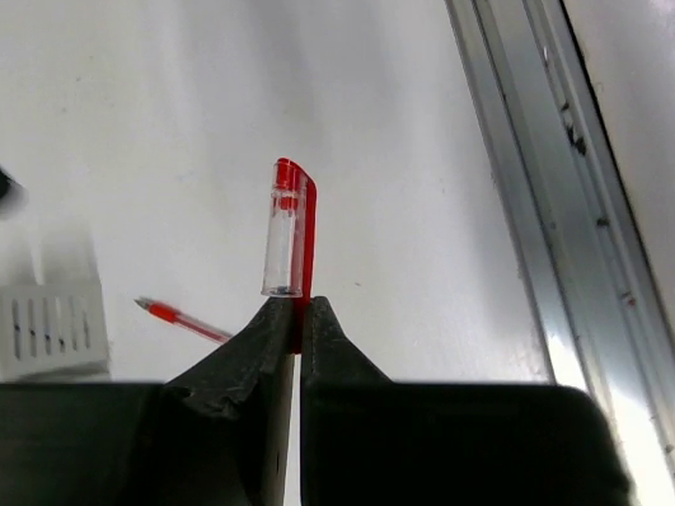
What's the z-distance of point (118,276) from the camera? (in inches) No need to be exact. Tell me briefly.

Approximately 19 inches.

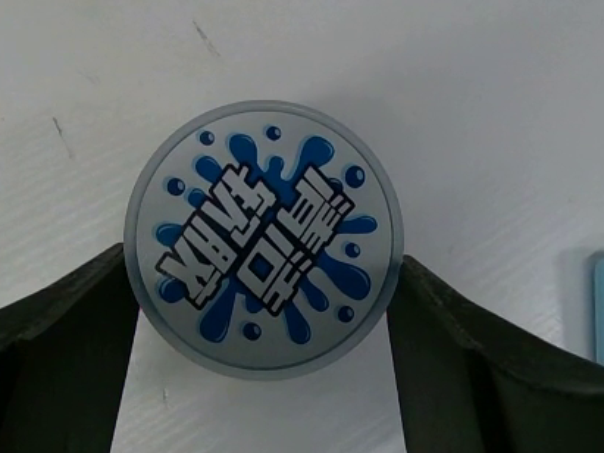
What's the z-distance of point (90,53) from the camera? (in inches) No need to be exact. Tell me briefly.

Approximately 8 inches.

